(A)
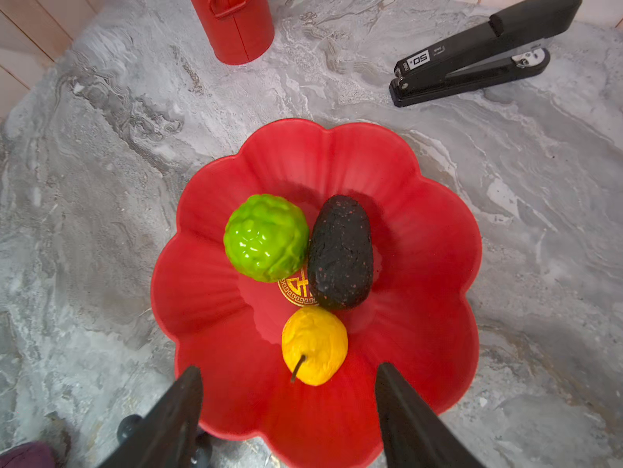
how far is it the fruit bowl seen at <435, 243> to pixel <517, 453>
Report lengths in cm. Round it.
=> 15 cm
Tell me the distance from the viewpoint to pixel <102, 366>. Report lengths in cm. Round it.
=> 25 cm
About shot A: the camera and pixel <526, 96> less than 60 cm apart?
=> yep
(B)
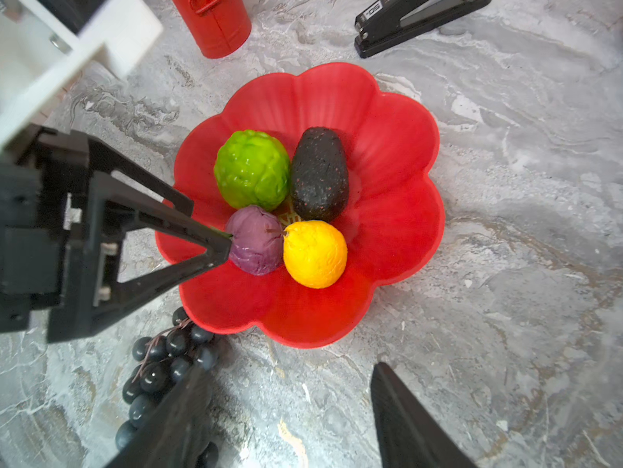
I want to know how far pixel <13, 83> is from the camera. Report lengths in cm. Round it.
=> 9 cm
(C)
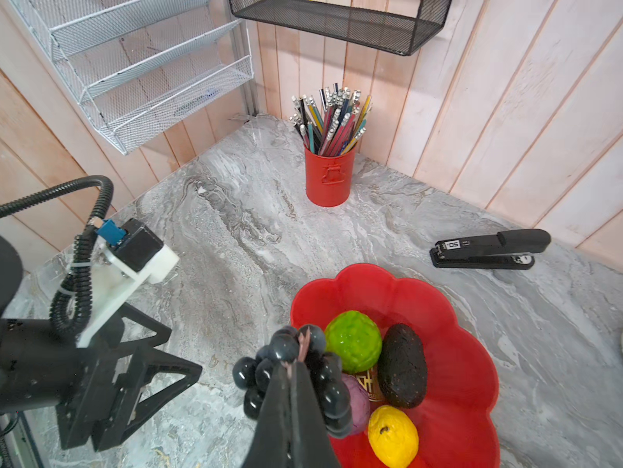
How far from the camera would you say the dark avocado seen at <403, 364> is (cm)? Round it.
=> 32 cm
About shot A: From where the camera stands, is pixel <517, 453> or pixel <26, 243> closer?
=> pixel <517, 453>
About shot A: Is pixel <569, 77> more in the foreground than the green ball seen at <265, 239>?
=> nope
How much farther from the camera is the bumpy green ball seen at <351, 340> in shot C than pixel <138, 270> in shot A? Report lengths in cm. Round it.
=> 5 cm
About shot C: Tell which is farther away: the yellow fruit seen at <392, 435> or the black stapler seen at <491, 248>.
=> the black stapler
